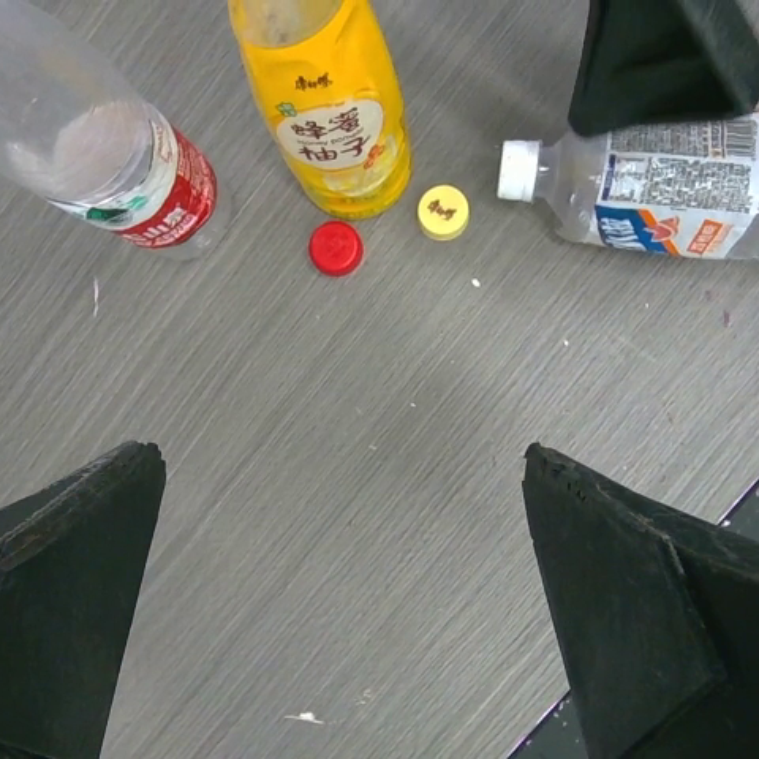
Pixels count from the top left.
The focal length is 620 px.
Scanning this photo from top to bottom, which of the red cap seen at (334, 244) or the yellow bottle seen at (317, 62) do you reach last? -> the red cap
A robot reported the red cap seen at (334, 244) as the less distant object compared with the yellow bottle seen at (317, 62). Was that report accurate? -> no
